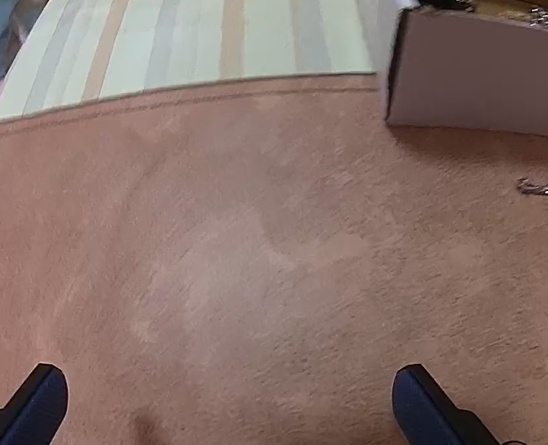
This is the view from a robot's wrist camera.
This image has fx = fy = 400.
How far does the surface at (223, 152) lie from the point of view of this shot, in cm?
~17.9 cm
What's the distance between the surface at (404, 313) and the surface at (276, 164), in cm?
~8.2 cm
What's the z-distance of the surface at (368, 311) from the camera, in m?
~0.147 m
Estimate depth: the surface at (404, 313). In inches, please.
~5.7 in
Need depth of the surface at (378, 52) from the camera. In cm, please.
~16.4 cm
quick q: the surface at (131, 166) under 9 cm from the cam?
no
